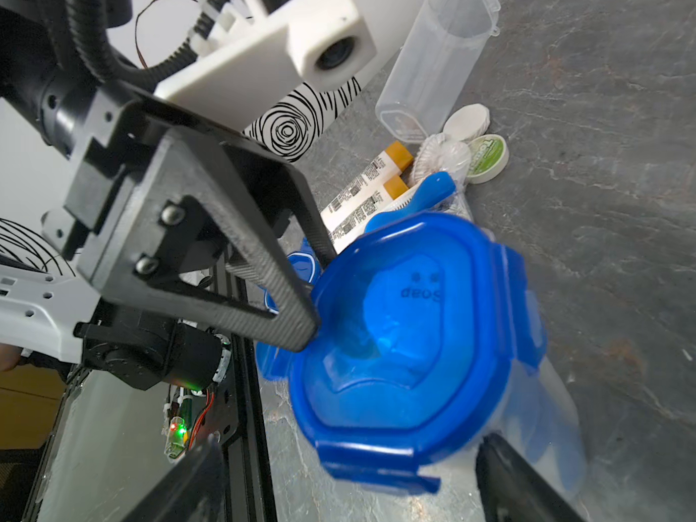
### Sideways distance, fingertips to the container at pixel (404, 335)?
Right 17 mm

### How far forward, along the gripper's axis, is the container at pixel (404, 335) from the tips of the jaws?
24 mm

